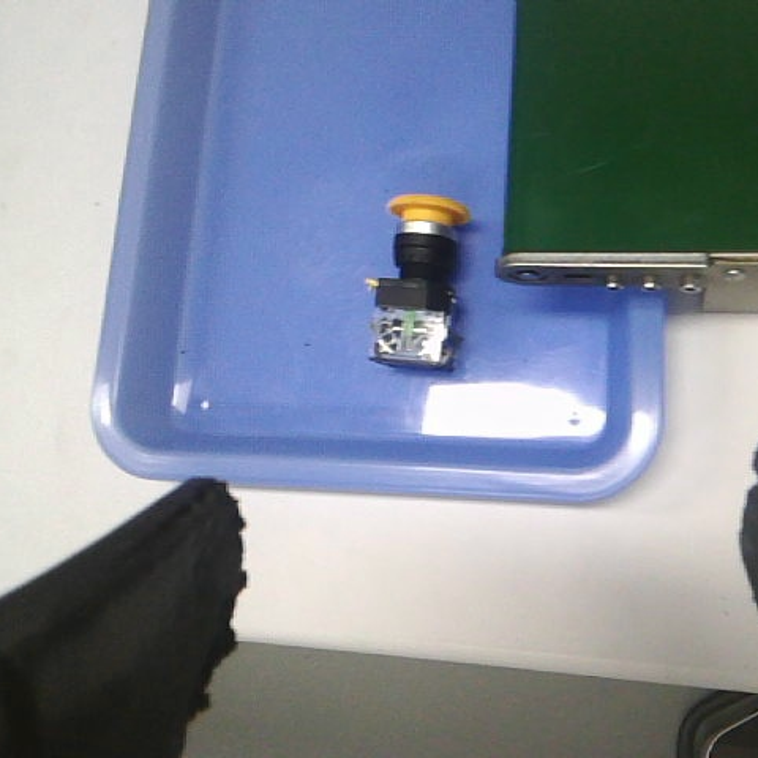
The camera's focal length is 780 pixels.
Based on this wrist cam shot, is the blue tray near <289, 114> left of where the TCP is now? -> Yes
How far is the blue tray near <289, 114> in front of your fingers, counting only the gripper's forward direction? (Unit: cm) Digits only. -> 33.4
